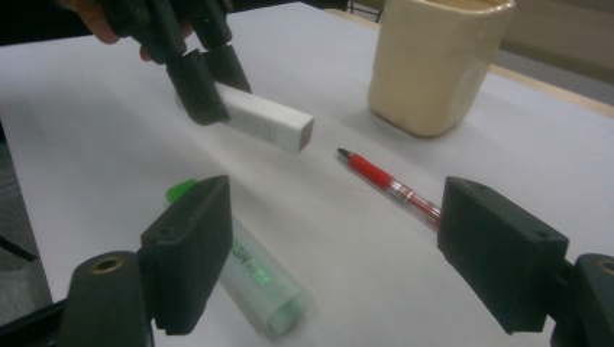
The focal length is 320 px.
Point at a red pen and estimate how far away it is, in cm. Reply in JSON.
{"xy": [369, 171], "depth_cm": 24.4}
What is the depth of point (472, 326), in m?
0.17
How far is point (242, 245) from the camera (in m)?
0.18
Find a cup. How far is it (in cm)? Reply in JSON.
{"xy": [440, 33], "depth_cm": 23.0}
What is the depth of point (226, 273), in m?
0.17
